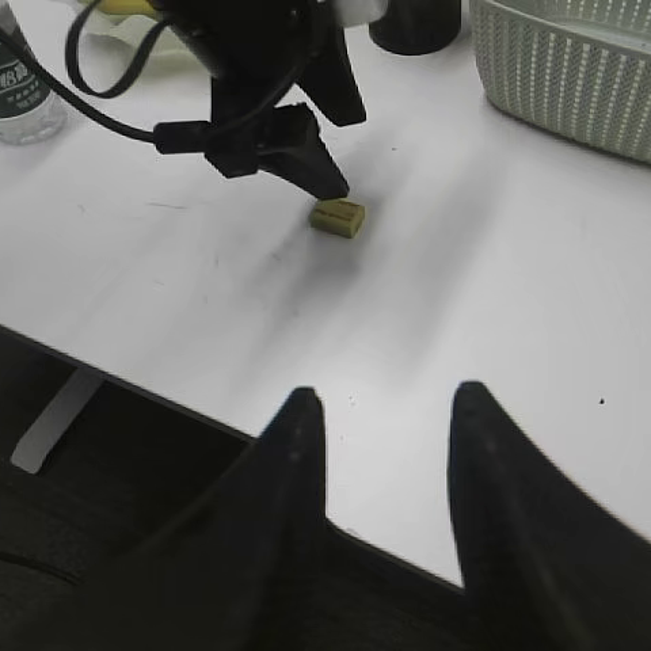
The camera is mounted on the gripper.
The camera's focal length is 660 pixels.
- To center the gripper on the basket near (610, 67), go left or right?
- Right.
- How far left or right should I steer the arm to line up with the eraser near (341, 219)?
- Left: 2.4 centimeters.
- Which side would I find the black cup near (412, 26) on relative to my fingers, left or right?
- Right.
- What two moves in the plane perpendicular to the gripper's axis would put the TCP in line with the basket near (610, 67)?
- Right: 13.5 centimeters, then up: 3.6 centimeters.
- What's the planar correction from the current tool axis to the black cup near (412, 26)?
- Right: 2.7 centimeters, then up: 5.3 centimeters.
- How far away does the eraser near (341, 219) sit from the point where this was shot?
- About 41.9 centimeters.
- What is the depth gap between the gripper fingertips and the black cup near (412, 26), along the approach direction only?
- About 44.5 centimeters.
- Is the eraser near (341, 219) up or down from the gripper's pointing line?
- Down.
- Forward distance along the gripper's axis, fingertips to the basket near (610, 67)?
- About 30.6 centimeters.
